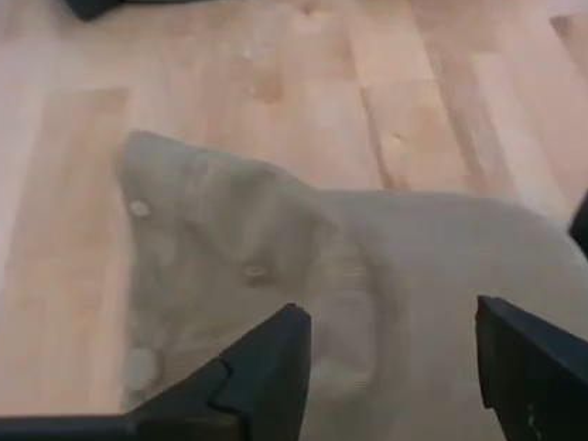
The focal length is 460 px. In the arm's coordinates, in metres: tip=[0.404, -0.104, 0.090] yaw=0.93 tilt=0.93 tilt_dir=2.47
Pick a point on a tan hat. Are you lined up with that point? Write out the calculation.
Tan hat: at (358, 297)
Where the gripper would land if lowered vertically: (370, 382)
Error right in the picture ≈ -0.004 m
Error up in the picture ≈ 0.029 m
Picture right, in the arm's axes = (cos(yaw), sin(yaw)) = (cos(0.93), sin(0.93)) = (0.598, 0.802)
Picture up, in the arm's axes = (-sin(yaw), cos(yaw)) = (-0.802, 0.598)
Move = error right × picture right + error up × picture up = -0.004 × (0.598, 0.802) + 0.029 × (-0.802, 0.598) = (-0.026, 0.014) m
Goal = tip + move = (0.404, -0.104) + (-0.026, 0.014) = (0.378, -0.090) m
Length of the move = √((-0.026)² + 0.014²) = 0.030 m
Lined up (within 0.02 m)? 0.030 ≥ 0.02, so no
